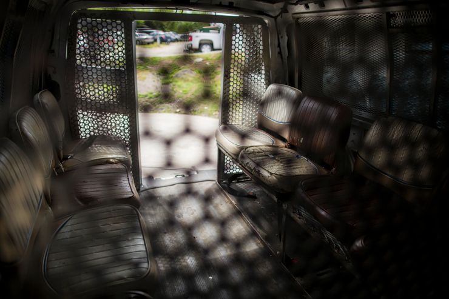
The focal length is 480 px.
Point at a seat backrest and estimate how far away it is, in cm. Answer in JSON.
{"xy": [34, 141], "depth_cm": 218.6}
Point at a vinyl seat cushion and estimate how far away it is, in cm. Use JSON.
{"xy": [349, 205], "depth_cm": 217.3}
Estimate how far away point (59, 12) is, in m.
2.813
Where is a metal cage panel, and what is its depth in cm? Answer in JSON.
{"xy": [104, 81], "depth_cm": 304.8}
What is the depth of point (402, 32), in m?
2.386
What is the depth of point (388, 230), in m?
2.002
